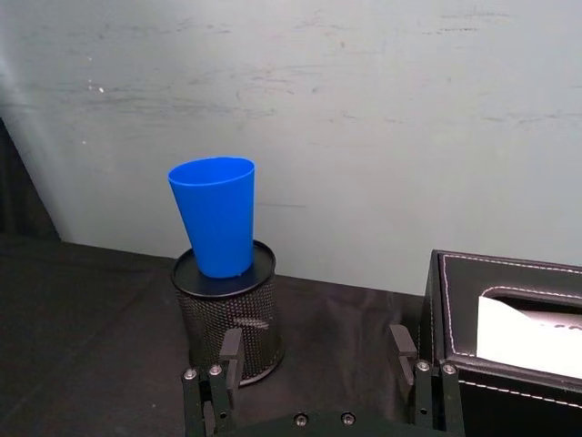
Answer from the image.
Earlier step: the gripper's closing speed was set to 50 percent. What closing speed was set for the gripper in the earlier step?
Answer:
The gripper's closing speed was set to 50 percent.
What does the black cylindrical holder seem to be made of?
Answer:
It seems to be made of black metal mesh.
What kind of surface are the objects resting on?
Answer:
They are on a surface covered with dark cloth, in front of a plain grey wall.
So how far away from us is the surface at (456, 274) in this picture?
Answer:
about 270 millimeters
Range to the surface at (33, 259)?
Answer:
about 494 millimeters
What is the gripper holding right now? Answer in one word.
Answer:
Nothing
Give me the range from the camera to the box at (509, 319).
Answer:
about 223 millimeters
